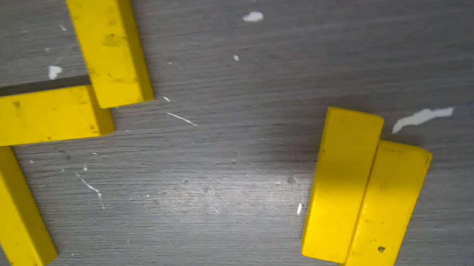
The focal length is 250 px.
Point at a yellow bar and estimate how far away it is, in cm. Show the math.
Position in the image: (400, 166)
Opposite edges: (361, 208), (407, 223)
Apparent size = sqrt((407 - 361)^2 + (223 - 208)^2) = 48 px
Actual size: about 2.9 cm
Distance from the camera = focal length * actual size / apparent size = 250 * 2.9 / 48 = 15.1 cm
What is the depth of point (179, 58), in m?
0.153
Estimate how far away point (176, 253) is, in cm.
19.7
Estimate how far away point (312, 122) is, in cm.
15.4
